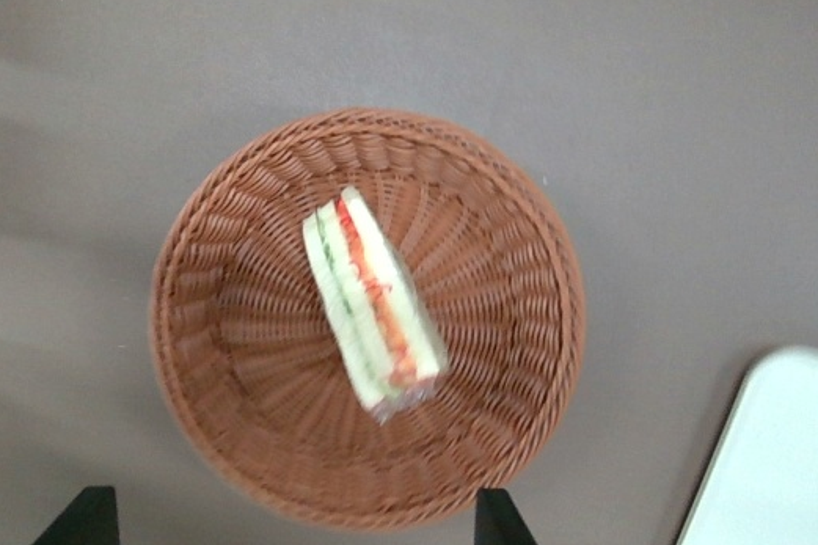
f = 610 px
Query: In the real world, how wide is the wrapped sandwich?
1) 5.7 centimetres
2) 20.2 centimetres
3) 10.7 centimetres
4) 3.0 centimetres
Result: 1
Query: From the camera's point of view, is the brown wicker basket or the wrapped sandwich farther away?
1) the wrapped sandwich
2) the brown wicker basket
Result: 2
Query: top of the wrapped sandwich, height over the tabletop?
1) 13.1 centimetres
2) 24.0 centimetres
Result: 1
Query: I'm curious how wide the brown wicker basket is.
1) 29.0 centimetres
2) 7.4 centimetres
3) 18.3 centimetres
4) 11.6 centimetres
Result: 1
